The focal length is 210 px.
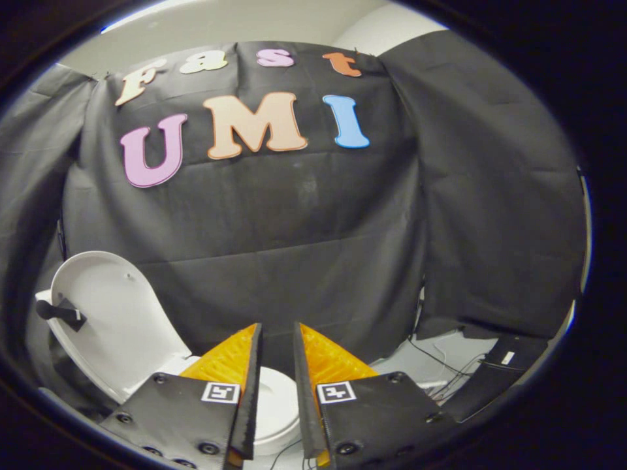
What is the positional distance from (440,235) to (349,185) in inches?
19.29

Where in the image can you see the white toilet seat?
[276, 405]

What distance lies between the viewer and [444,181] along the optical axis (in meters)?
0.787

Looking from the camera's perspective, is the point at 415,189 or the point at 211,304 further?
the point at 415,189

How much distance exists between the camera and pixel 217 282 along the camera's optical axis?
0.682m

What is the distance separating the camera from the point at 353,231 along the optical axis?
2.636 ft

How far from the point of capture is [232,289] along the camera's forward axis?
0.698 metres

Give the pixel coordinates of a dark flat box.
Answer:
[497,371]

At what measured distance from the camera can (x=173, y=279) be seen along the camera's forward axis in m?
0.638

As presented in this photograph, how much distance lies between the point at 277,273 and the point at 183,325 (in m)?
0.458

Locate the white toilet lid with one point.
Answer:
[115, 320]

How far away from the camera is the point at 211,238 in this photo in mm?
668

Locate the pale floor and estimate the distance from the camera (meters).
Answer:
(415, 365), 0.875 meters

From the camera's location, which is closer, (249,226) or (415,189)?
(249,226)

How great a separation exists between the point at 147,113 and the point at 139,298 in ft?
2.642

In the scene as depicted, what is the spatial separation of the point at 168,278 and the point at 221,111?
0.730 meters

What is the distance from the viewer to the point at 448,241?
2.707 ft

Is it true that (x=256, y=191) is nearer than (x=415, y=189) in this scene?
Yes

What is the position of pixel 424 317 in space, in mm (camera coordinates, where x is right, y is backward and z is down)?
(599, -930, 475)

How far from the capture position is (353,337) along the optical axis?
0.825 m

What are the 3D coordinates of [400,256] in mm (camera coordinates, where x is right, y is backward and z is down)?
(359, -822, 94)
